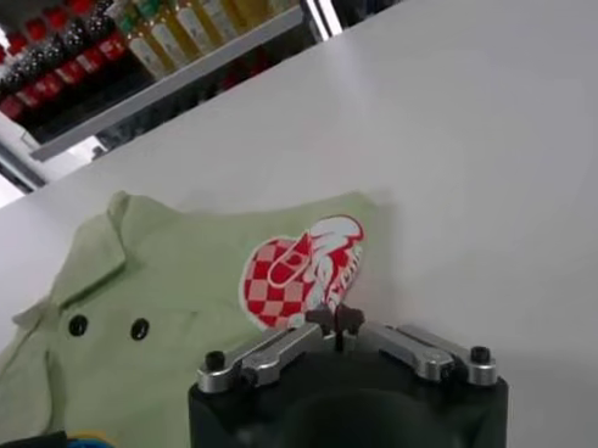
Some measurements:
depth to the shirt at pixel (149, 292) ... 34cm
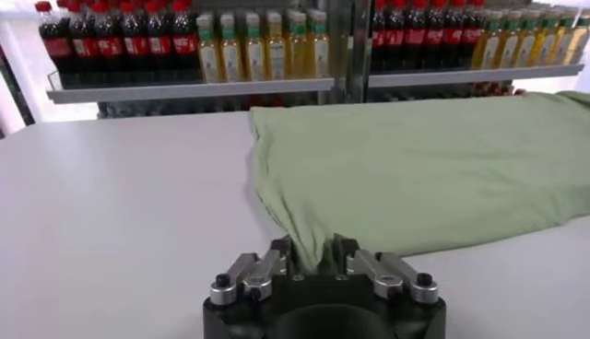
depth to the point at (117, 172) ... 34cm
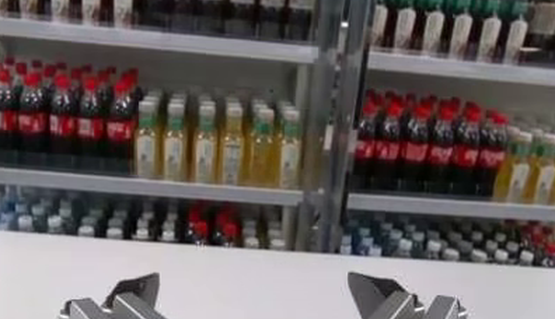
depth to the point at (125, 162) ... 113cm
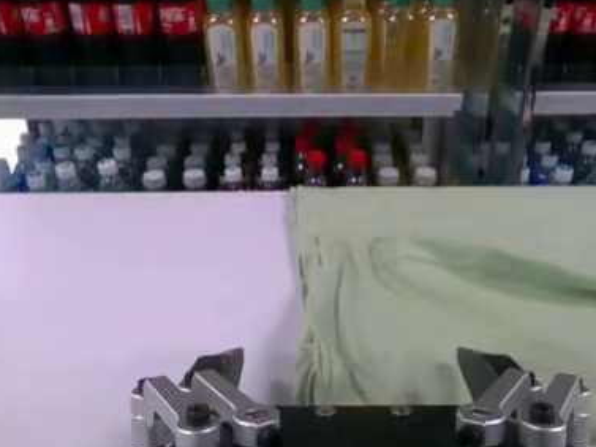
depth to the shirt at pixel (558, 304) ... 28cm
